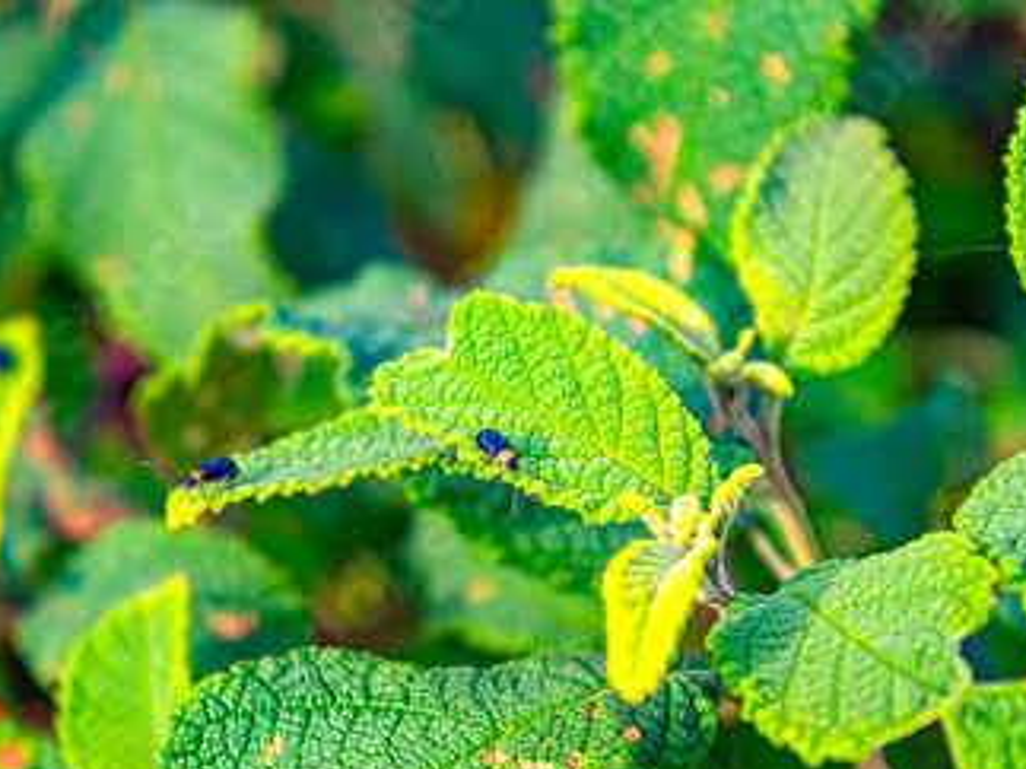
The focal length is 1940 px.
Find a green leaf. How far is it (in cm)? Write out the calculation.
Pixel: (551, 408)
Endpoints: (398, 360), (713, 471)
Apparent span = sqrt((713 - 398)^2 + (471 - 360)^2) = 334 px
Real span: about 3.8 cm
Distance from the camera = focal length * real span / apparent span = 1940 * 3.8 / 334 = 22.1 cm
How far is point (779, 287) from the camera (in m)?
0.247
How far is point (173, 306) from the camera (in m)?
0.348
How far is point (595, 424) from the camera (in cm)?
22.3
